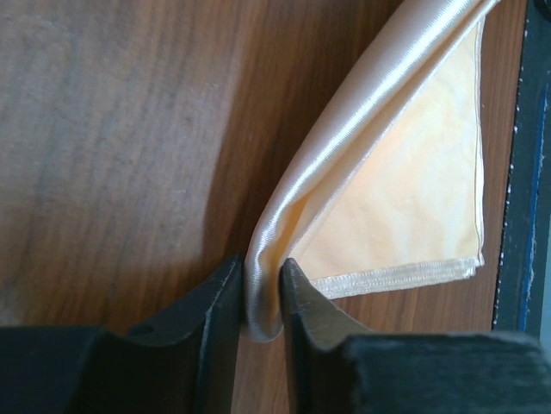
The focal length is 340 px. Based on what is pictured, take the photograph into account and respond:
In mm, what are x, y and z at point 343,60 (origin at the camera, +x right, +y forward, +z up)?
(37, 199, 89)

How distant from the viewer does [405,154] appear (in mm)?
228

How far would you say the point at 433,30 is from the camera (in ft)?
0.509

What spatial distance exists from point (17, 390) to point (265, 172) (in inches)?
5.52

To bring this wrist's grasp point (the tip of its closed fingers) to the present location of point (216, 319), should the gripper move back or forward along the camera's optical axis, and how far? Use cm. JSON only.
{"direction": "back", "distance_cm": 5.7}

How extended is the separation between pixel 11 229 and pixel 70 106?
0.046 m

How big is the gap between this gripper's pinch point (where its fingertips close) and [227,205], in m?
0.031

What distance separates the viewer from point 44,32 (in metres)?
0.113

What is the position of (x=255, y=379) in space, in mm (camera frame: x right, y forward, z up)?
(-12, 161, -82)

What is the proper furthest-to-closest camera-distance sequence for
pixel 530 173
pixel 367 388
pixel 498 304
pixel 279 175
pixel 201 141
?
pixel 530 173 > pixel 498 304 > pixel 279 175 > pixel 201 141 > pixel 367 388

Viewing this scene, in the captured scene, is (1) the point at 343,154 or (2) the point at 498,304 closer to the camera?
(1) the point at 343,154

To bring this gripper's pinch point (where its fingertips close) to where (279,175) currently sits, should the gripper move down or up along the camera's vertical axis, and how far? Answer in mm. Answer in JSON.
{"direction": "up", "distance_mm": 42}

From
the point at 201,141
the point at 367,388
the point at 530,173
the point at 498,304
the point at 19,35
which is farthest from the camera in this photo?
the point at 530,173

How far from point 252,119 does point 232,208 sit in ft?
0.144

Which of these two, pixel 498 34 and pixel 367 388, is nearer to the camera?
pixel 367 388

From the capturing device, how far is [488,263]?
0.314m

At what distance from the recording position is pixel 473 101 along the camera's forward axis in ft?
0.936

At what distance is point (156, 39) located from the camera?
13.4 centimetres

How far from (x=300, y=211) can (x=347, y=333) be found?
8.9cm

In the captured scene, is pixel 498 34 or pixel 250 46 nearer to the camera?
pixel 250 46

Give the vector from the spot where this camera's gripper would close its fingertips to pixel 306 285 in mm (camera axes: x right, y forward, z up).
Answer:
(16, -40, 0)

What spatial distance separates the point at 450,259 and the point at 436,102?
0.122 meters

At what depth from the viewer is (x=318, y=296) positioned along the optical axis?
0.098 metres

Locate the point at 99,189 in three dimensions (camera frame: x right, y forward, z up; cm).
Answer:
(-6.6, 12.2, 0.7)

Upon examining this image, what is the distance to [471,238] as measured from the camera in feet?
0.922

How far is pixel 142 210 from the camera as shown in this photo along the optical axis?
0.130 m

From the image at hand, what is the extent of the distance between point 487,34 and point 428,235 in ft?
0.727
